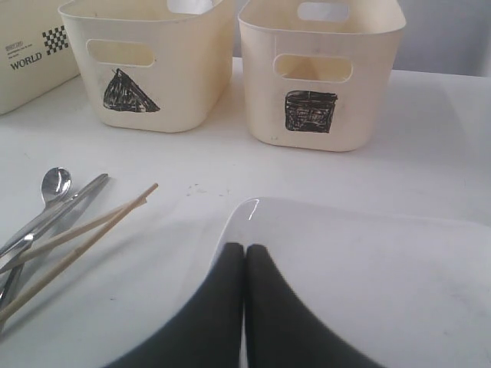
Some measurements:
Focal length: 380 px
- Should the end effector go left or right so it's aligned with the white plate @ <400, 285>?
- right
- hmm, the spoon @ <57, 180>... left of my hand or right?
- left
- Does the TCP fall short of the spoon @ <57, 180> after 70 cm along its heading?
- nope
